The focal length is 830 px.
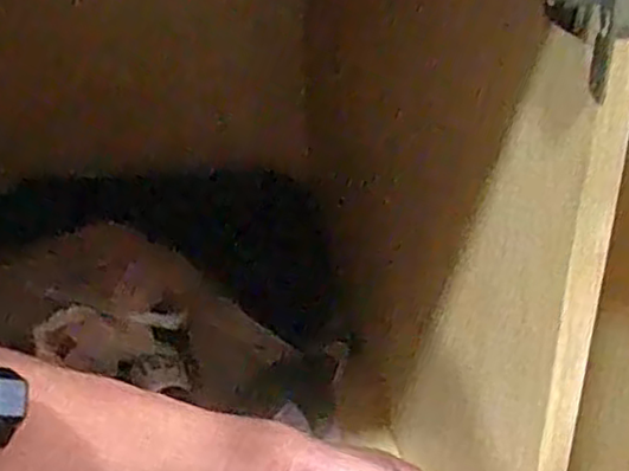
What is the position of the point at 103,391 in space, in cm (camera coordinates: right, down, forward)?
(-10.4, 7.8, 42.5)

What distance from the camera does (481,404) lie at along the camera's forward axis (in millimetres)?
452

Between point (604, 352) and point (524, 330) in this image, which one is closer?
point (524, 330)

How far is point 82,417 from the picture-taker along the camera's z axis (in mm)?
411

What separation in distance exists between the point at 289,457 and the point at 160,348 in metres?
0.145

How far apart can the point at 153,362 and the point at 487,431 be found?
0.760ft

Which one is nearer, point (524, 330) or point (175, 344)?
point (524, 330)

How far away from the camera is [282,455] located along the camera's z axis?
1.504 feet

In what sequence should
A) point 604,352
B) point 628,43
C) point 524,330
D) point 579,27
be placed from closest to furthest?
point 628,43
point 579,27
point 524,330
point 604,352

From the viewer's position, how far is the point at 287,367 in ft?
2.320

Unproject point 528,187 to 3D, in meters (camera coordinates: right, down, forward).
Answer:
(0.098, -0.022, 0.378)

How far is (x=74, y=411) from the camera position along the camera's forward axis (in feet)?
1.341

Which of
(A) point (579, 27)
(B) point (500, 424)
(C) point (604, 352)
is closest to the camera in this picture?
(A) point (579, 27)

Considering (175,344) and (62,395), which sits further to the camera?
(175,344)

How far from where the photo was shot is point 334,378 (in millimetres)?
705

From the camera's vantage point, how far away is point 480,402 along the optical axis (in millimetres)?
453

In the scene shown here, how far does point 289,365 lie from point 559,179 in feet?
1.307

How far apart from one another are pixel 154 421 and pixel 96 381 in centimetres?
3.5

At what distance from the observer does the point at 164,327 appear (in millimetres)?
564

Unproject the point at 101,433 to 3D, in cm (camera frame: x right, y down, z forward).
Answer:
(-10.3, 9.7, 41.6)

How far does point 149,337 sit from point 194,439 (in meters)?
0.133

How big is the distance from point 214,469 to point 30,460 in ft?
0.302

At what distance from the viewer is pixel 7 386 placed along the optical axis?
0.342 m
